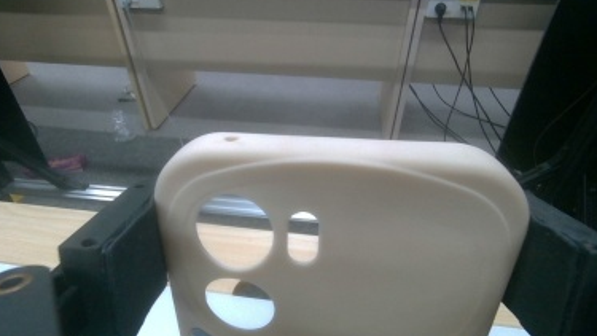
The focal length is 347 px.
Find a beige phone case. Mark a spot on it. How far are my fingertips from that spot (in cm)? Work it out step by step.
Where the fingertips would meet: at (315, 187), depth ~ 11.2 cm
Beige phone case: at (339, 246), depth ~ 7.6 cm
Forward = object depth - fingertip depth = 7.6 - 11.2 = -3.6 cm
Right of the fingertips ~ 0.3 cm
Down from the fingertips ~ 1.1 cm
Straight-line distance = sqrt(forward**2 + right**2 + down**2) = sqrt((-3.6)**2 + 0.3**2 + 1.1**2) = 3.8 cm
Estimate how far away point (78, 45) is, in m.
1.54
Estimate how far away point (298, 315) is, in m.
0.08
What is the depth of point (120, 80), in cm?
222.0
